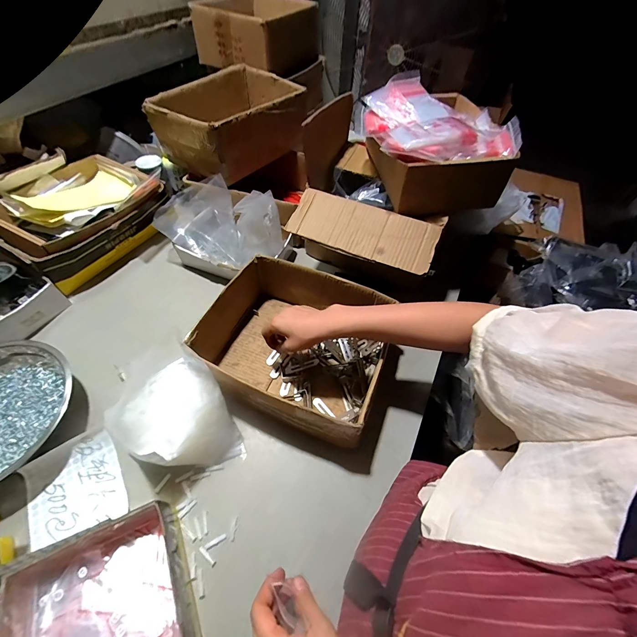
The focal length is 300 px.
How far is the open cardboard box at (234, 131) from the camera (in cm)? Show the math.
Endpoints: (167, 154), (303, 86)
Actual size: about 39.2 cm
Size in the image = sqrt((303 - 167)^2 + (154 - 86)^2) = 152 px
Distance from the camera = focal length * actual size / size in the image = 300 * 39.2 / 152 = 77.4 cm
